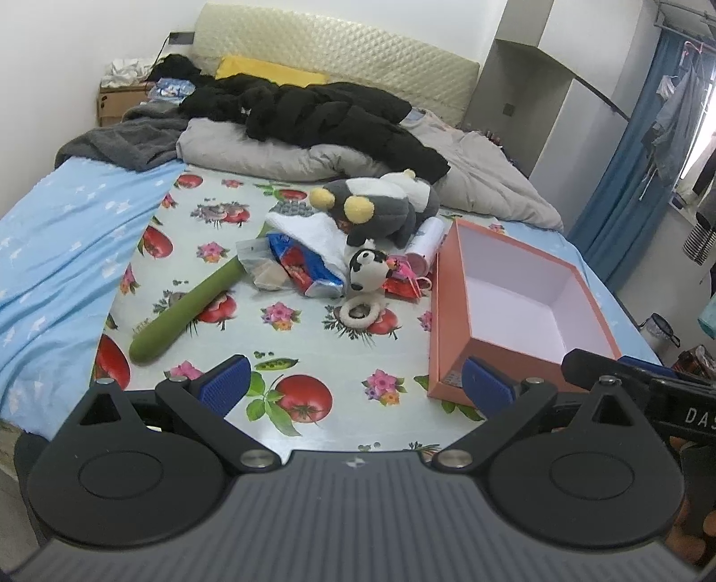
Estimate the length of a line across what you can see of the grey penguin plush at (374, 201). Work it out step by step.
Real size ≈ 13.2 cm
Endpoints: (371, 177), (379, 239)
Apparent size = √((379 - 371)² + (239 - 177)²) = 63 px
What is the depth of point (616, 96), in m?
1.536
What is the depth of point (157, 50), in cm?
142.4
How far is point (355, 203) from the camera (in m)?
0.601
